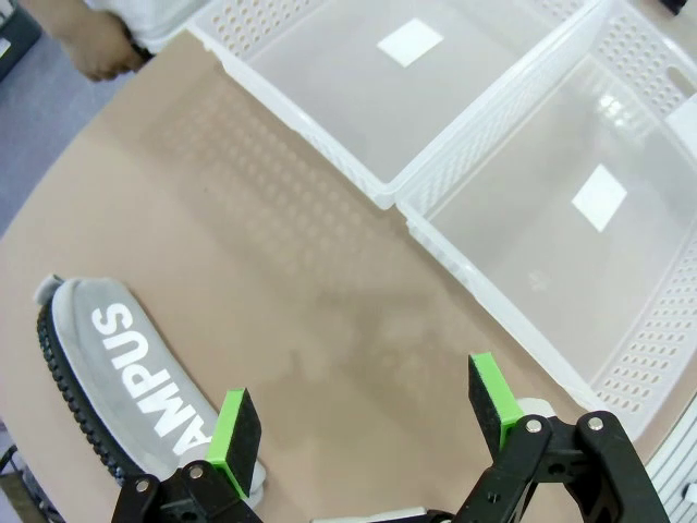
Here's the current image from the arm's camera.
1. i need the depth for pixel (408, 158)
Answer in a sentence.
The range from the camera to pixel (408, 158) is 30.0 centimeters.
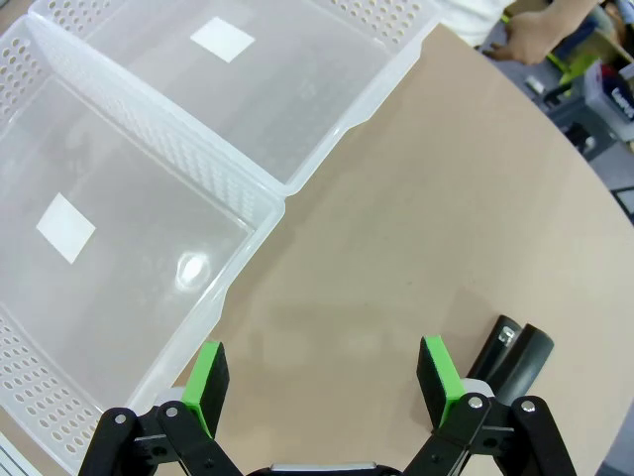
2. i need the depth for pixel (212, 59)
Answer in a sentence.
The range from the camera to pixel (212, 59) is 26.9 centimeters.
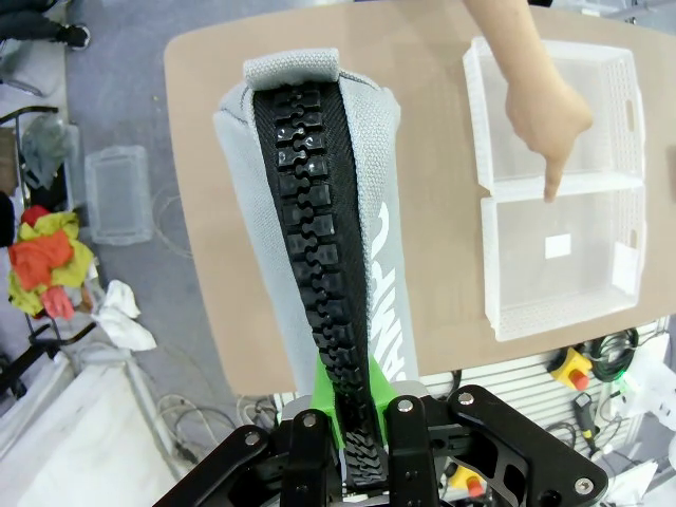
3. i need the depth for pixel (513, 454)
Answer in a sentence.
The range from the camera to pixel (513, 454) is 8.4 centimeters.
